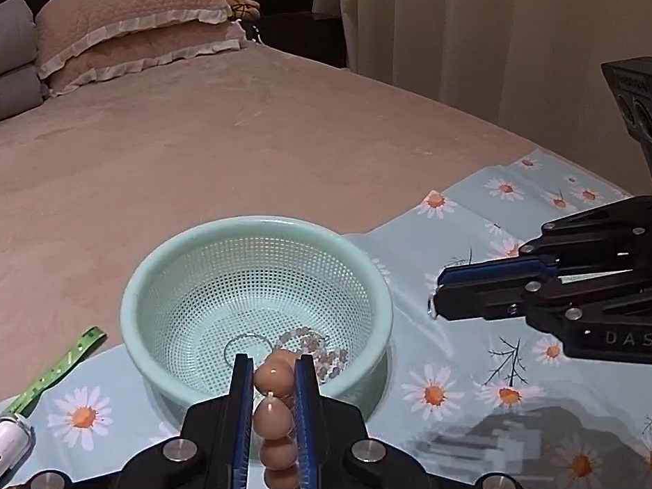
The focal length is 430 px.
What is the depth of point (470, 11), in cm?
112.2
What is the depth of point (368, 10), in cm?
144.6
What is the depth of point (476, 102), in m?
1.286
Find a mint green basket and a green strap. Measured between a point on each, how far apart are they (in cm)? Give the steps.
Mint green basket: at (238, 284), depth: about 42.9 cm
Green strap: at (21, 406), depth: about 32.3 cm
Difference across the image: about 22.0 cm
Depth difference = 42.9 - 32.3 = 10.6 cm
Distance = sqrt(difference across the image^2 + depth difference^2) = sqrt(22.0^2 + 10.6^2) = 24.4 cm
